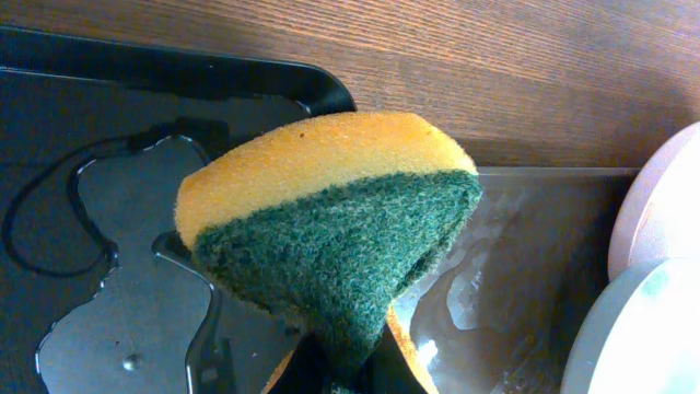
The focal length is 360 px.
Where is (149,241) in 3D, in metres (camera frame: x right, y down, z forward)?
(-0.092, 0.020, 0.160)

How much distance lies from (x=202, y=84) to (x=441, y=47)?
0.444 ft

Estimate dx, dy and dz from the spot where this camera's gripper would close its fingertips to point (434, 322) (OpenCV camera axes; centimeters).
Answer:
(5.5, 4.7, 13.5)

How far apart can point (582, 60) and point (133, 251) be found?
0.311 m

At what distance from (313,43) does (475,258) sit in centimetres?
16.8

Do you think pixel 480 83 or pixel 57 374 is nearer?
pixel 57 374

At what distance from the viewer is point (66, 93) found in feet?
0.464

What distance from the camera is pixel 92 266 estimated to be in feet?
0.501

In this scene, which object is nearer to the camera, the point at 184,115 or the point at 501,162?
the point at 184,115

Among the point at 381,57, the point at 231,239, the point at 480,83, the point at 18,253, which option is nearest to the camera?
the point at 231,239

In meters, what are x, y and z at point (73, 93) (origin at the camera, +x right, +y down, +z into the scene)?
(-0.112, -0.042, 0.142)

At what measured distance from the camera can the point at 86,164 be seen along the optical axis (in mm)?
147

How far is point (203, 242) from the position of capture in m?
0.067

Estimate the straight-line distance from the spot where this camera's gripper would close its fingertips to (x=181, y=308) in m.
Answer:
0.111

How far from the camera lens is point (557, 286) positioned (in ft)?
0.901

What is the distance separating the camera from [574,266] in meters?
0.280

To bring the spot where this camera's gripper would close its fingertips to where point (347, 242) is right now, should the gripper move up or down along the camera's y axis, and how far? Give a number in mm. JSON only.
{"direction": "up", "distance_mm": 25}

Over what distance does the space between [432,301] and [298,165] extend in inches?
7.29

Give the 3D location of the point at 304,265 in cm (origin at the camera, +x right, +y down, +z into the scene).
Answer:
(-0.9, 1.3, 6.9)

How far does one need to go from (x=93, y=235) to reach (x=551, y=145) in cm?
28.1

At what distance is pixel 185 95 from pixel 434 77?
136 mm

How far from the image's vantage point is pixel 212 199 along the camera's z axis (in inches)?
2.71

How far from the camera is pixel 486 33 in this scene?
220 mm

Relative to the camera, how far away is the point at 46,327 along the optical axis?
0.489ft

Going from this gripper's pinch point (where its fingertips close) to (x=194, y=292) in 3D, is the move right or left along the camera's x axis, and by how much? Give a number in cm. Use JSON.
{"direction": "left", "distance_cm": 7.5}

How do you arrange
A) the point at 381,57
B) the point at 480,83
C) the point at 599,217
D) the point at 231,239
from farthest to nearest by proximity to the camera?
the point at 599,217 → the point at 480,83 → the point at 381,57 → the point at 231,239
